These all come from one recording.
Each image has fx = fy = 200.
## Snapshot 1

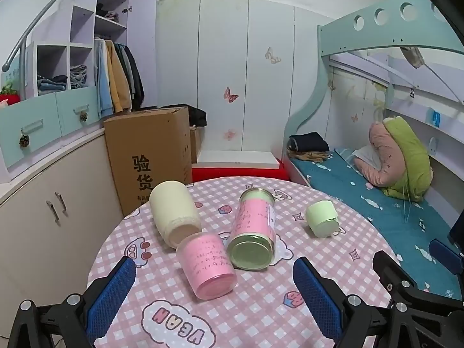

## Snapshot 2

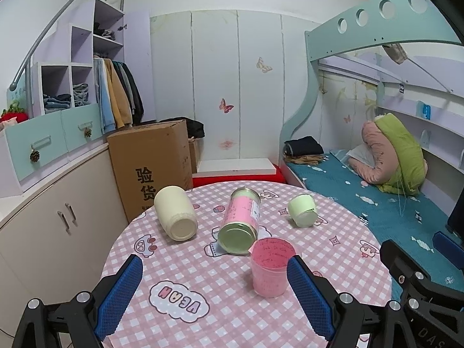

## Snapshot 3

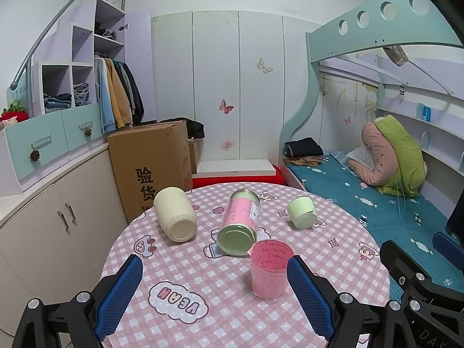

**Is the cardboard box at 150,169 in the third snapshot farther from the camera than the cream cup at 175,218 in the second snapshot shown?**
Yes.

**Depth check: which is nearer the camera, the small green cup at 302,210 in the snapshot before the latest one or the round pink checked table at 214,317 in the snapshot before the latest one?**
The round pink checked table.

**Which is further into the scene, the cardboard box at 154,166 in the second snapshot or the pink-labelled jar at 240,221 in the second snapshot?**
The cardboard box.

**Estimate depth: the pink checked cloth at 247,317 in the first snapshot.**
About 21.1 centimeters.

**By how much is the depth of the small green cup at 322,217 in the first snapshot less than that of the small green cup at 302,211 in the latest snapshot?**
6.1 centimeters.

